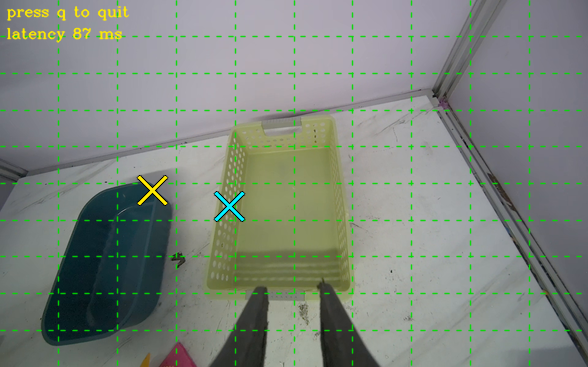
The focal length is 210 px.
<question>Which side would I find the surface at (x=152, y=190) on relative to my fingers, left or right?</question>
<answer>Left, I think.</answer>
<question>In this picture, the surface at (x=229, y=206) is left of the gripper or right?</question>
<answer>Should be left.</answer>
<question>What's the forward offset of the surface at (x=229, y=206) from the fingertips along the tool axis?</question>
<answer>The surface at (x=229, y=206) is 25.4 cm ahead.</answer>
